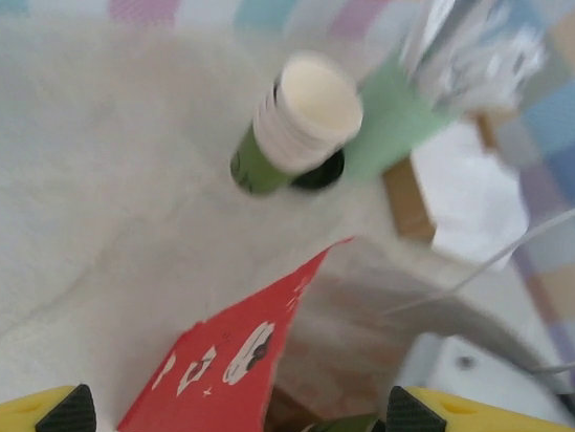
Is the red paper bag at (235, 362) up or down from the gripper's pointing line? You'd move down.
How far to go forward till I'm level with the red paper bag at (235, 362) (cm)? Something like 10.0 cm.
